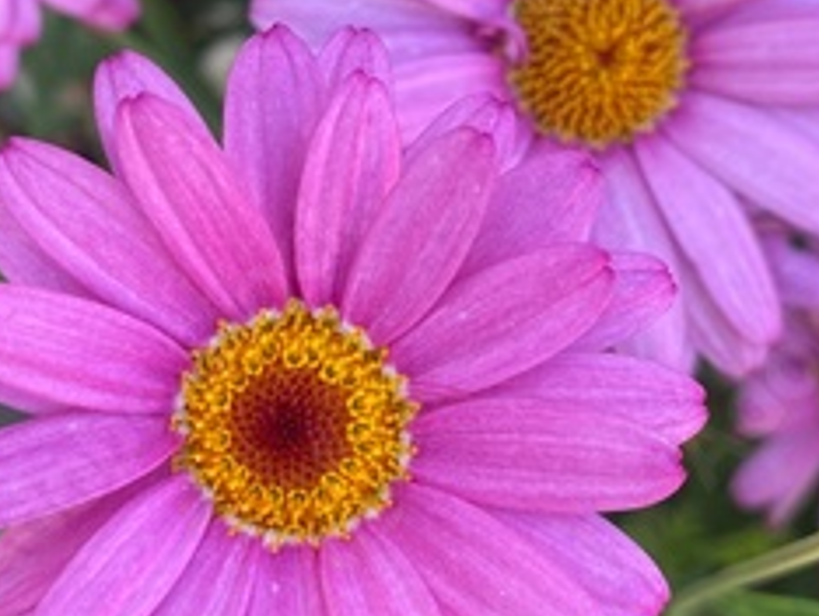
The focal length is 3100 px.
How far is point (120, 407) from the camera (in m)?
0.219
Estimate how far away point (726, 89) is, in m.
0.249
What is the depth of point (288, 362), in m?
0.226
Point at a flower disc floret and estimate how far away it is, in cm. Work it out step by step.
Location: (295, 425)
Endpoints: (204, 348), (386, 505)
Size in pixels = √((386 − 204)² + (505 − 348)²) = 240 px
Actual size ≈ 1.8 cm
Distance = focal length × actual size ÷ size in pixels = 3100 × 1.8 ÷ 240 = 23.2 cm
